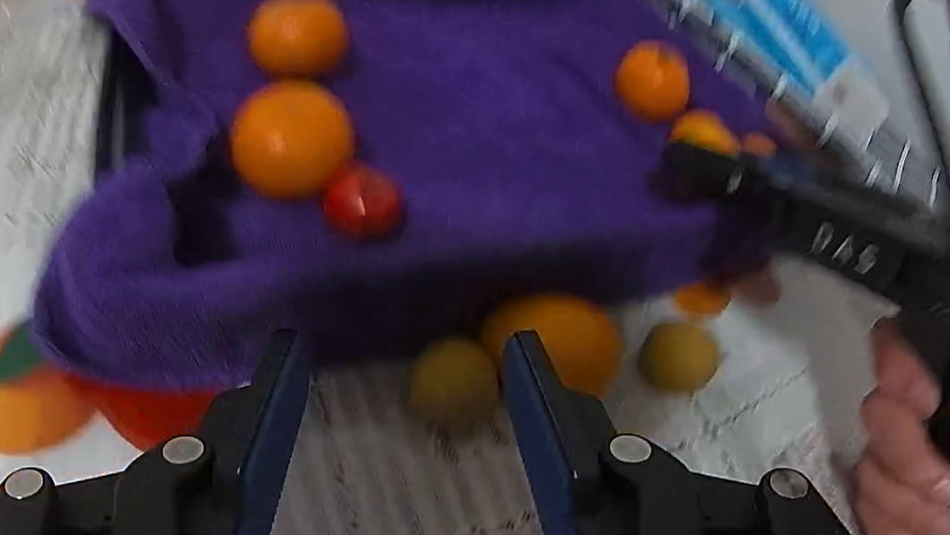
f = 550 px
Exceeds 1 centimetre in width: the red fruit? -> Yes
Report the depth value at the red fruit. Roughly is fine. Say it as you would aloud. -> Sixteen centimetres
